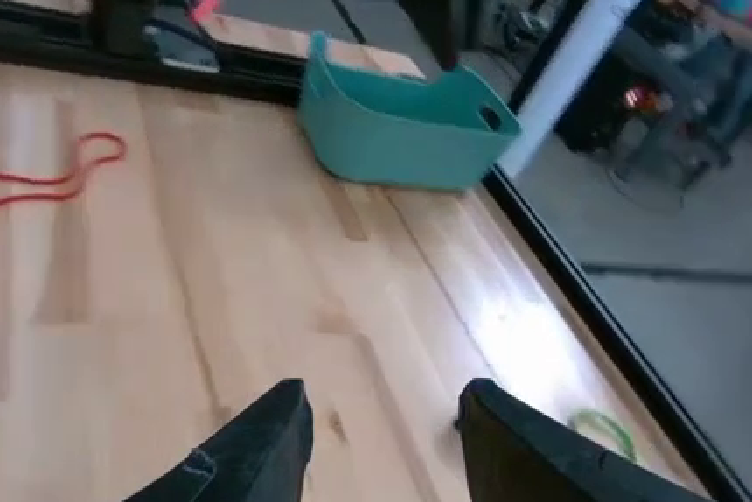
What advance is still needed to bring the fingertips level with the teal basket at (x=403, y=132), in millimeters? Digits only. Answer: 412
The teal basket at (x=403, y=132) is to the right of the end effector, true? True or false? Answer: True.
